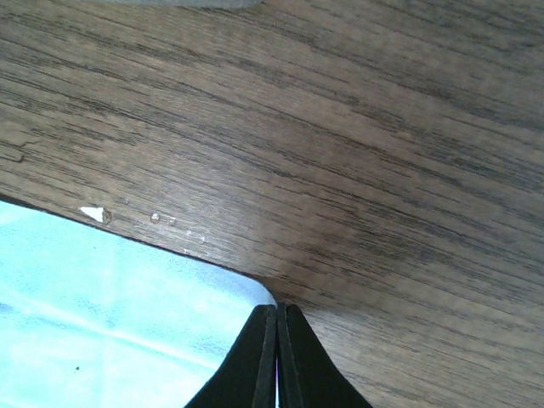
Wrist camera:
the surface at (242, 118) camera depth	9 centimeters.
the surface at (48, 84) z-depth	9 centimeters.
d(the surface at (48, 84), the surface at (245, 225))	7 centimeters.
the surface at (69, 255) camera range	11 centimeters.
